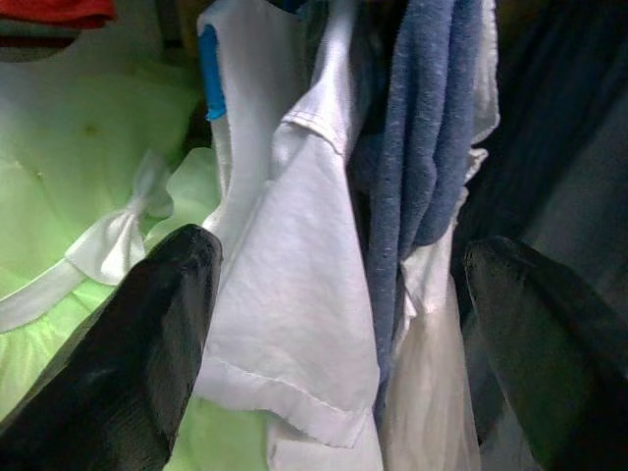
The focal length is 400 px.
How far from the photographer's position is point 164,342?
6.5 cm

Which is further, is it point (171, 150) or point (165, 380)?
point (171, 150)

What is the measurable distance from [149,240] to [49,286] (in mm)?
98

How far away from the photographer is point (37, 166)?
281mm

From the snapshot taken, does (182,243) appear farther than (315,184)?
No

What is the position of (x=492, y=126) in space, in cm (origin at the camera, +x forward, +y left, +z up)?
(20.5, -9.1, 5.4)

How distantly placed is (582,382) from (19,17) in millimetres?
199

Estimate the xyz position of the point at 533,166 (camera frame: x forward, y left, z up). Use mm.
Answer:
(416, -228, 68)

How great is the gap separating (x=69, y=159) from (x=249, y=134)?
6.10 inches

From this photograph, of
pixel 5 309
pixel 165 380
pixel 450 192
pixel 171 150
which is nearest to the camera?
pixel 165 380

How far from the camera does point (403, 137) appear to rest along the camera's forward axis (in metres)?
0.19

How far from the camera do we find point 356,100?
196 millimetres

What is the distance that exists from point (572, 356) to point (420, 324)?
248 mm

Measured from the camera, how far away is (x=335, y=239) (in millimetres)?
178

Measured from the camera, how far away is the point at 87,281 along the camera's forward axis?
32.3 centimetres

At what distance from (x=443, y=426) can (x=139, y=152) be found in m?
0.35

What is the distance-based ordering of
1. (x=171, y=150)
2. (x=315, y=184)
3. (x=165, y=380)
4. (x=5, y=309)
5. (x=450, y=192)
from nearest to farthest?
(x=165, y=380), (x=315, y=184), (x=450, y=192), (x=5, y=309), (x=171, y=150)

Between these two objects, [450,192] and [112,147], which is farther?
[112,147]

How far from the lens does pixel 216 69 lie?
0.21 m

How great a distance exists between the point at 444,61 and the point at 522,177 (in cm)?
31.9

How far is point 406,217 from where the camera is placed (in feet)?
0.71

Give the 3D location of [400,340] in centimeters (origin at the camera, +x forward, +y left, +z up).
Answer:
(31.7, -6.8, -8.7)

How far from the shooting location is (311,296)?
18.7 centimetres
